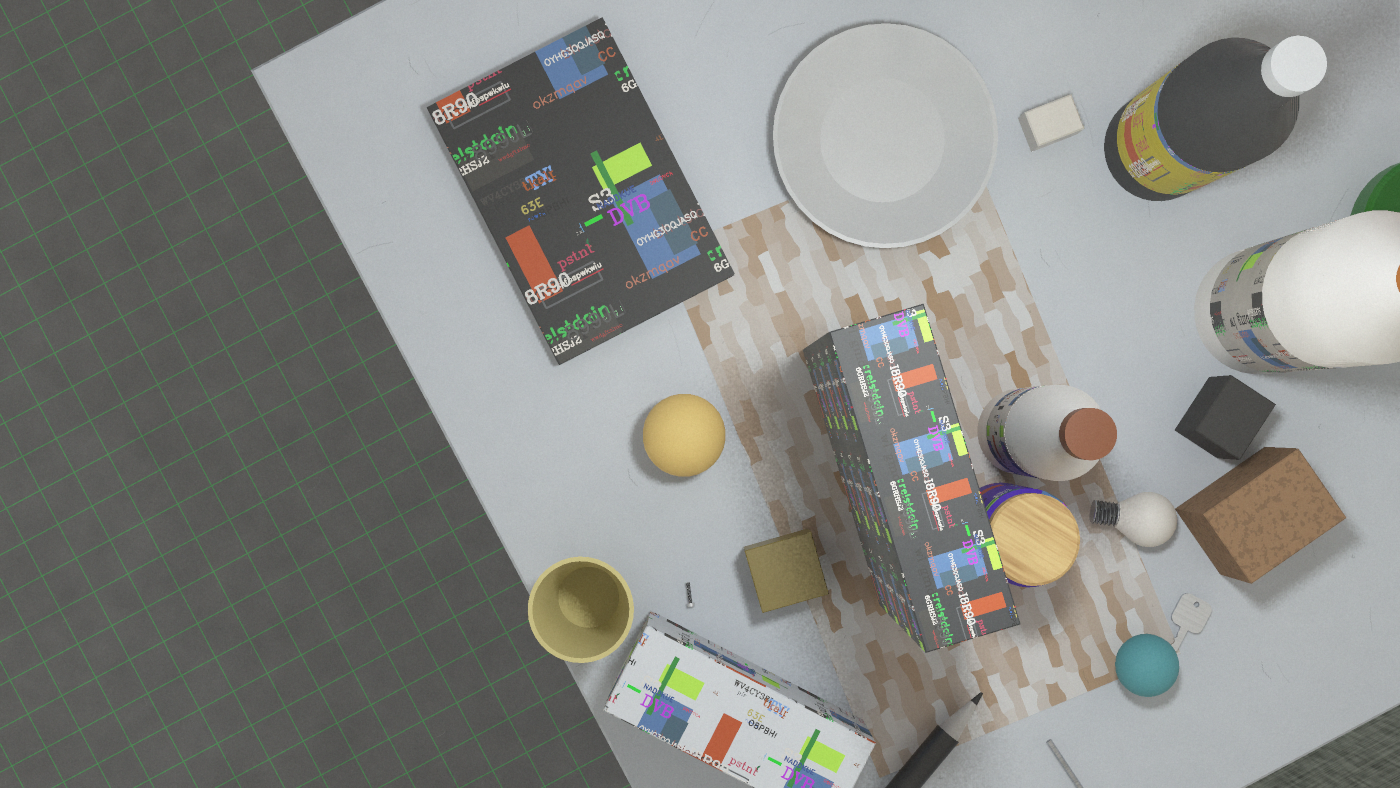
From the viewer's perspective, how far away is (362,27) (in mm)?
1284

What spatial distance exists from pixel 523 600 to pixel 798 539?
99.0 cm

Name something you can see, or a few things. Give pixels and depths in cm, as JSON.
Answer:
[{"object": "bottle", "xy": [1045, 432], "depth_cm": 110.2}, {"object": "box", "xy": [1260, 513], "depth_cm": 120.6}]

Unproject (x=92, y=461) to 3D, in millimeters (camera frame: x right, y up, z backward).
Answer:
(-722, -80, -2182)

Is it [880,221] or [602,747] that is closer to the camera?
[880,221]

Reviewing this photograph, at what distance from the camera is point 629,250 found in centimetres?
126.8

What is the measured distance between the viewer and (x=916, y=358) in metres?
1.02

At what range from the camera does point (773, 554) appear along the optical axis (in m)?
1.24

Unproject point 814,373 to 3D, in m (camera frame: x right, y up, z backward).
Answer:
(0.077, 0.014, -1.232)

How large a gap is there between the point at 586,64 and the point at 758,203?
0.15 metres

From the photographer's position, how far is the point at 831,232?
1.26m

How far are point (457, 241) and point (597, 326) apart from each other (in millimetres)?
116

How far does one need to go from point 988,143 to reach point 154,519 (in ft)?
4.23

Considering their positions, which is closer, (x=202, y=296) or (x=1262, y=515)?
(x=1262, y=515)

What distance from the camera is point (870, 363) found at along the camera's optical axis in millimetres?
1018

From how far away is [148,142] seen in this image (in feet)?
7.17

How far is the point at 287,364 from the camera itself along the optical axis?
7.164 ft
